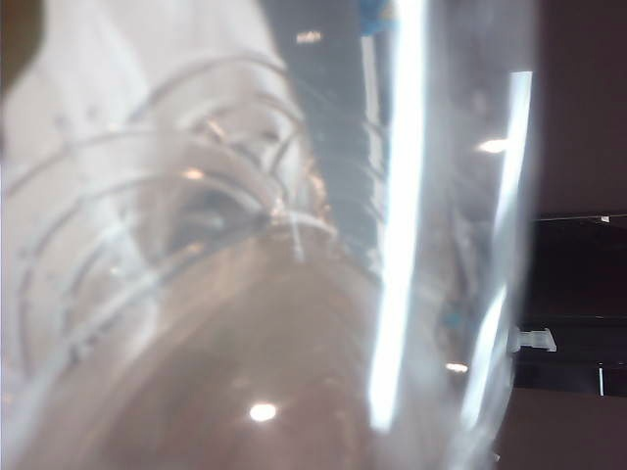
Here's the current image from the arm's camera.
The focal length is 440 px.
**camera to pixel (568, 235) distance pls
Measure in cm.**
49.1cm

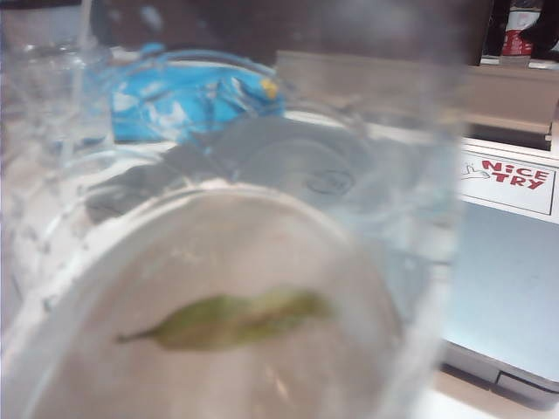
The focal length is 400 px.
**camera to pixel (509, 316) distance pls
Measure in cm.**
19.2cm

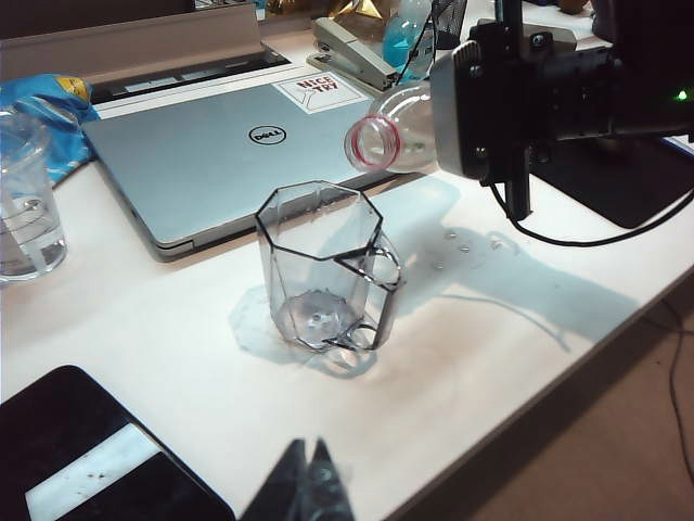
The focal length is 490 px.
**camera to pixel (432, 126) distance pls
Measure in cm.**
31.7cm

